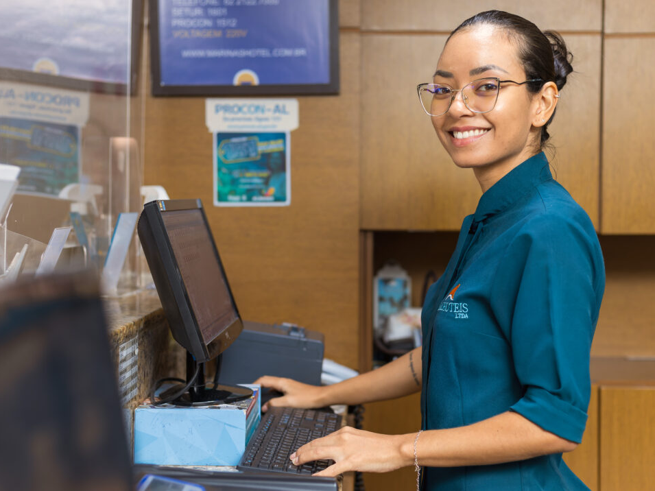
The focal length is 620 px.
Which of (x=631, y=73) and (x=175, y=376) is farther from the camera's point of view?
(x=631, y=73)

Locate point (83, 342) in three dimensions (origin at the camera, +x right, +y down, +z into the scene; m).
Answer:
(-0.15, 0.06, 0.38)

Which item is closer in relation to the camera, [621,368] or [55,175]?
[55,175]

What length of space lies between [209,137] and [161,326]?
0.90 m

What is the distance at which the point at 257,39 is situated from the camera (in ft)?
6.96

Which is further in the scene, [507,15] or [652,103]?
[652,103]

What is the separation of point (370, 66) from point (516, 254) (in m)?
1.42

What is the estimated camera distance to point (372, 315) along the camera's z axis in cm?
241

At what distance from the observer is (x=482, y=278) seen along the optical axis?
1025mm

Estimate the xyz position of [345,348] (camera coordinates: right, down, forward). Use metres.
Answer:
(0.06, 0.36, 2.19)

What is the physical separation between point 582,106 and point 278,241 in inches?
47.0

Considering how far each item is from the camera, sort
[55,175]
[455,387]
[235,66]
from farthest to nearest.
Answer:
[235,66] → [55,175] → [455,387]

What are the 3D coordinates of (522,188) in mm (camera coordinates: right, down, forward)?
(345, -101, 1102)

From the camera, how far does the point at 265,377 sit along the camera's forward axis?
1.48m

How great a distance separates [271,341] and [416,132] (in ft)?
3.47

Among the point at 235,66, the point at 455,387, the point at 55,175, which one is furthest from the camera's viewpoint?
the point at 235,66

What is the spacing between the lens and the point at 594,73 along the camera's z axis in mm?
2235

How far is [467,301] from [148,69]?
1.57 m

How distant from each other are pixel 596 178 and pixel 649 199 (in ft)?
0.67

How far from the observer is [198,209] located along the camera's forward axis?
4.58 feet

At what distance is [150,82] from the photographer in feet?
7.07

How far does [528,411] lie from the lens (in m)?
0.91

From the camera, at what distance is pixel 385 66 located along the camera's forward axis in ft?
7.32
